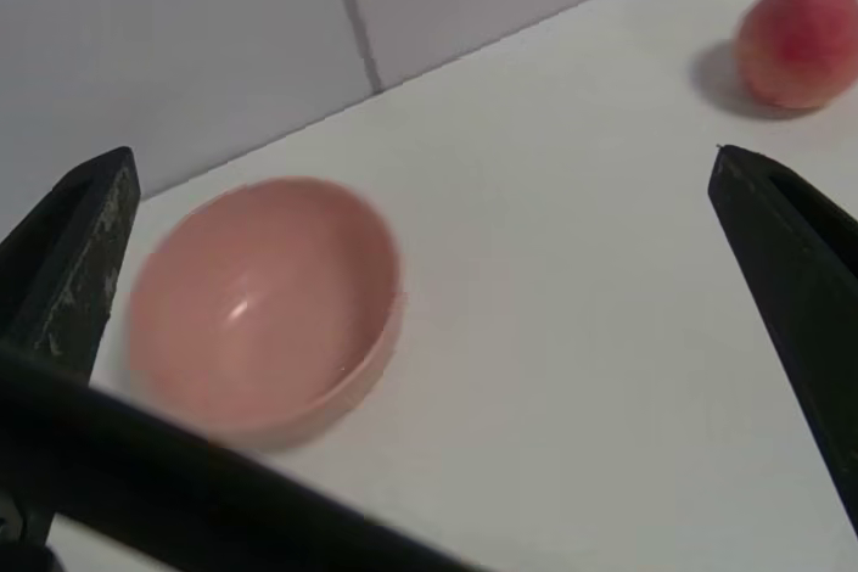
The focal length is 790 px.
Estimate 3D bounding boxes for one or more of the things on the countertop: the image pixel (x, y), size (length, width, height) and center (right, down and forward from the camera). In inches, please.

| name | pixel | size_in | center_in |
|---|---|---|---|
| pink bowl | [272, 309] | [5.9, 5.7, 2.3] | [-3.3, 0.5, 17.6] |

